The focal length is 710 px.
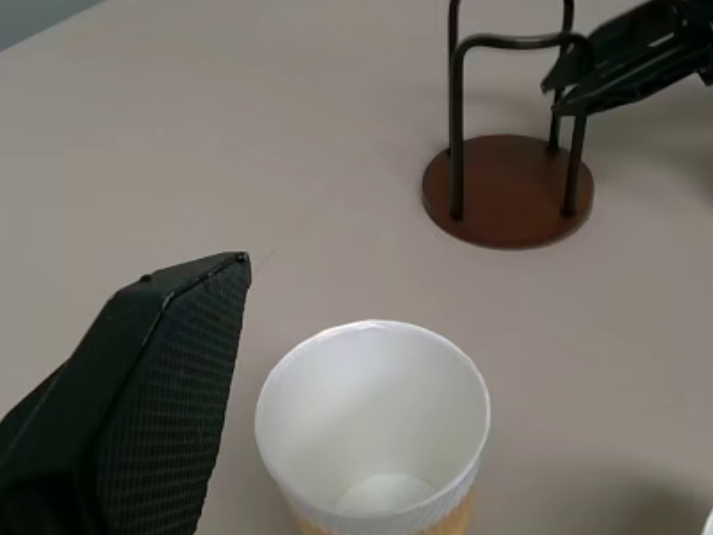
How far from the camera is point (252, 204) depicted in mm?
426

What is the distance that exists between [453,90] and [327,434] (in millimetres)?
197

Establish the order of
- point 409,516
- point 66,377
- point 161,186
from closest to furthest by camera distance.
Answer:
point 66,377 < point 409,516 < point 161,186

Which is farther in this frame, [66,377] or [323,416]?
[323,416]

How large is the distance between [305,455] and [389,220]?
185 mm

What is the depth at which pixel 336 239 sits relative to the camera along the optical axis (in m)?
0.395

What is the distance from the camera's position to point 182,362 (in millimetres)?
80

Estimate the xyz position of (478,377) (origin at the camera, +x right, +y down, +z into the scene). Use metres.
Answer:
(0.037, 0.033, 0.215)

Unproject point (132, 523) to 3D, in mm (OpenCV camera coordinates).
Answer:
(-21, 24, 69)

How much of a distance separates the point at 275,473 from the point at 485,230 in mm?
221

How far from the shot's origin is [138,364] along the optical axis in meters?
0.070

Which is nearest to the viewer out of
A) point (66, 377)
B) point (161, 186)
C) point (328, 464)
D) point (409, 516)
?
point (66, 377)

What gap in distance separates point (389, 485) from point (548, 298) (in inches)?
4.96

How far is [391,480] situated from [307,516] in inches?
3.20

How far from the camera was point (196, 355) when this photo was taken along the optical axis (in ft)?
0.277

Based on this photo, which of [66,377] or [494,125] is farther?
[494,125]

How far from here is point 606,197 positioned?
15.66 inches

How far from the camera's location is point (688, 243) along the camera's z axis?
0.365m

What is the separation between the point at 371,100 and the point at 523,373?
0.850ft

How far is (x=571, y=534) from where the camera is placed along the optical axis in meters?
0.261

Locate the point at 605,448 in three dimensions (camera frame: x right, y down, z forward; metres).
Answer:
(0.101, 0.073, 0.283)

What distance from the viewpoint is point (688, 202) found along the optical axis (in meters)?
0.389

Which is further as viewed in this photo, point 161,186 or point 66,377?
point 161,186
